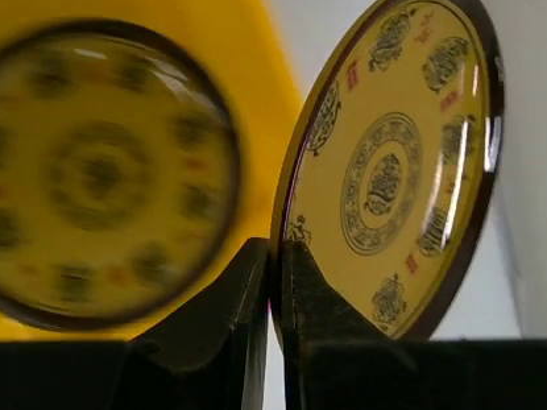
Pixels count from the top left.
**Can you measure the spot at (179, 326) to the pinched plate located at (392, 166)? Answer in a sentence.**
The distance is about 111 mm.

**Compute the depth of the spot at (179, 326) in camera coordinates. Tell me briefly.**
Looks like 86 mm.

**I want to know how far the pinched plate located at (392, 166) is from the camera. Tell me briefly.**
Roughly 176 mm.

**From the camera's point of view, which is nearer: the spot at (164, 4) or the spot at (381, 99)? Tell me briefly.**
The spot at (381, 99), by the look of it.

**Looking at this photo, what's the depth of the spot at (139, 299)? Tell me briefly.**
Looks like 273 mm.

